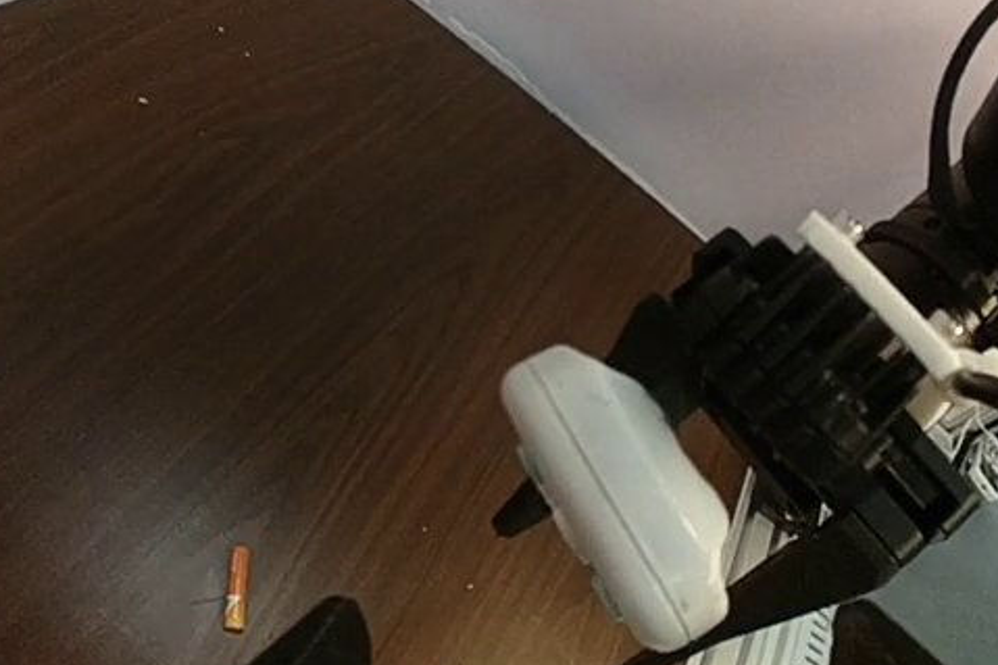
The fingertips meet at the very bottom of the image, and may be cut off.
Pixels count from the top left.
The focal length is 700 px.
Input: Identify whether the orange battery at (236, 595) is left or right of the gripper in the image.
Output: Left
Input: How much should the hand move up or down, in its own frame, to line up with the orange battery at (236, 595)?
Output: Down 17.8 centimetres
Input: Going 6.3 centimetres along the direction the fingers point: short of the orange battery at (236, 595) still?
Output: Yes
